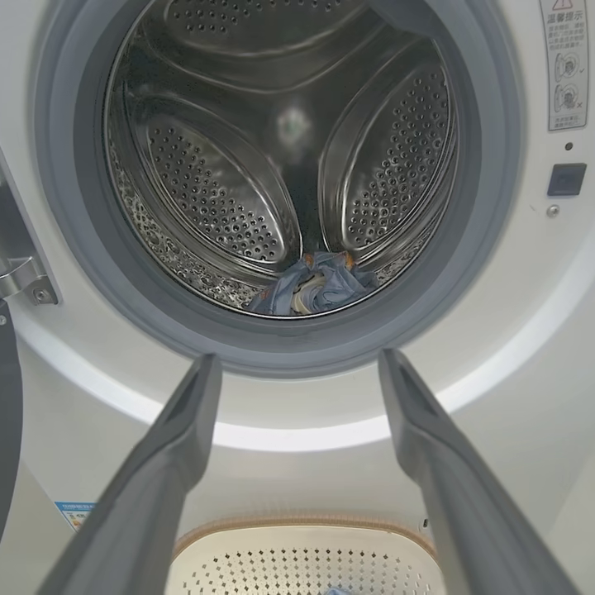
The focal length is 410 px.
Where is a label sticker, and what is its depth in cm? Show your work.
Position in the image: (568, 88)
Edge pixels: (547, 65), (588, 62)
Size in pixels = sqrt((588 - 547)^2 + (65 - 62)^2) = 41 px
Real size: about 2.5 cm
Distance from the camera = focal length * real size / size in pixels = 410 * 2.5 / 41 = 25.0 cm
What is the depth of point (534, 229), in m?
0.300
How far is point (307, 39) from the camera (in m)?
0.514
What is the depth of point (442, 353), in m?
0.364
